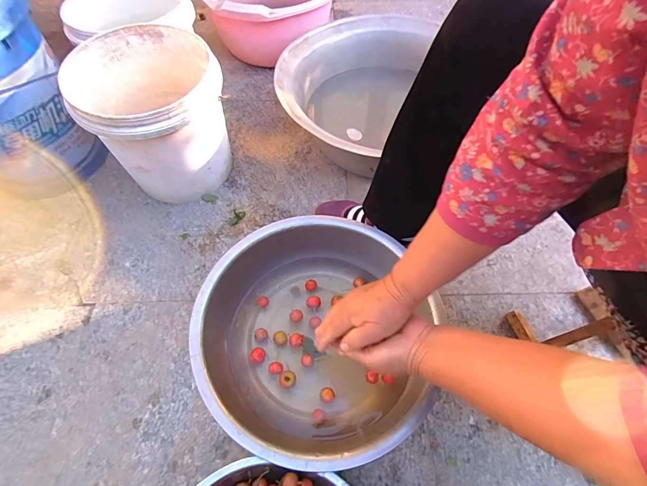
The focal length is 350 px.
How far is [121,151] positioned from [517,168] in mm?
656

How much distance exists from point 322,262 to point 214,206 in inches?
11.96

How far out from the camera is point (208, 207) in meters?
0.804

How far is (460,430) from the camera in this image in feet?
1.877

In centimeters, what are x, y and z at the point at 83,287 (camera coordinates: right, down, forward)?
(-48.2, 9.0, 70.1)

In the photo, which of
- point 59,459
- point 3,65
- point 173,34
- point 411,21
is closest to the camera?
point 59,459

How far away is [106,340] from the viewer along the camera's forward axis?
646mm

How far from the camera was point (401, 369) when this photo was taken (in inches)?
16.54

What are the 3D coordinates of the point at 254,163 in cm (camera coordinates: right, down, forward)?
(-17.3, -20.2, 88.1)

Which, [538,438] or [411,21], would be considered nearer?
[538,438]

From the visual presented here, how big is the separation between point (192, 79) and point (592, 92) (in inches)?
30.74

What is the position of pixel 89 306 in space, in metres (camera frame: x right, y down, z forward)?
(-0.457, 0.124, 0.682)

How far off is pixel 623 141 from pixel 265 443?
19.40 inches

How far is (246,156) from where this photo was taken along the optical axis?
0.891 metres

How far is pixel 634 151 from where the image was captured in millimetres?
233

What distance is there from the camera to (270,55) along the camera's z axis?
109.9 cm

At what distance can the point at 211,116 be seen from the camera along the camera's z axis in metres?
0.678

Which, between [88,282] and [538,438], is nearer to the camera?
[538,438]

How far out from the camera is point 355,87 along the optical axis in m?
1.007

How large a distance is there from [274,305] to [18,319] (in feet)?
1.639

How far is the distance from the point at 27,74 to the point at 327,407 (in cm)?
80.1

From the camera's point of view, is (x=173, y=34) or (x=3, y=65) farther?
(x=173, y=34)

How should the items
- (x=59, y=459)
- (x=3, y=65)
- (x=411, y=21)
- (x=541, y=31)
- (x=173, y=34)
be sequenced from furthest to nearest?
(x=411, y=21) > (x=173, y=34) > (x=3, y=65) > (x=59, y=459) > (x=541, y=31)
